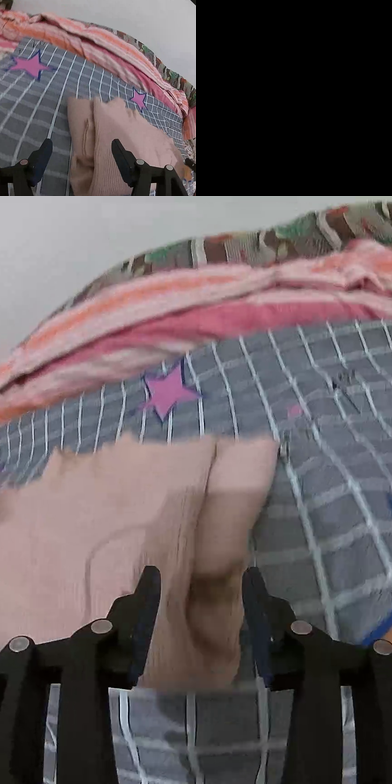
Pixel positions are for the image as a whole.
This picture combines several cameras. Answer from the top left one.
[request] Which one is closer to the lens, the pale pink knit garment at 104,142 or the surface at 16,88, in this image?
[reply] The closer one is the pale pink knit garment at 104,142.
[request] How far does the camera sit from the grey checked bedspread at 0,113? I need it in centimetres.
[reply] About 13.1 cm from the camera.
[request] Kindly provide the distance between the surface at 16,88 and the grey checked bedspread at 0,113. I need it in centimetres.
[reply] Around 8.2 cm, point to point.
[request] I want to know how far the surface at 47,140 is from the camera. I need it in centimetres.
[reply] Its depth is about 9.3 cm.
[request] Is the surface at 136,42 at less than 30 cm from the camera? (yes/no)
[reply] no
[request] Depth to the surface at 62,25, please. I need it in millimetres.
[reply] Maybe 383 mm.
